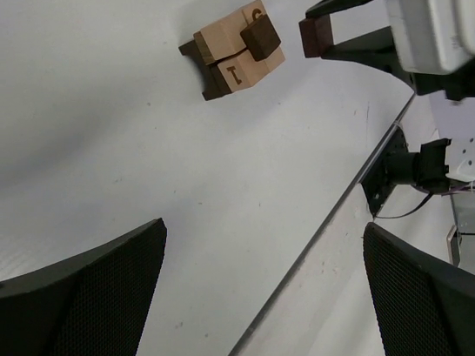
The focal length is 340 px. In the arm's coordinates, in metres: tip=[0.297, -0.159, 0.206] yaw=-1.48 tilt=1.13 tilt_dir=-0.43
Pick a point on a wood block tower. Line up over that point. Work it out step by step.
Wood block tower: at (235, 58)
Spot straight below the gripper: (100, 208)
Gap right in the picture ≈ 0.086 m
Gap up in the picture ≈ 0.135 m
Picture right, in the arm's axes = (cos(yaw), sin(yaw)) = (cos(-1.48), sin(-1.48)) = (0.091, -0.996)
Picture up, in the arm's axes = (-sin(yaw), cos(yaw)) = (0.996, 0.091)
Move = gap right × picture right + gap up × picture up = 0.086 × (0.091, -0.996) + 0.135 × (0.996, 0.091) = (0.142, -0.073) m
New position = tip + move = (0.297, -0.159) + (0.142, -0.073) = (0.439, -0.232) m
Length of the move = √(0.142² + (-0.073)²) = 0.160 m
Lined up to begin with (within 0.02 m)? 0.160 ≥ 0.02, so no
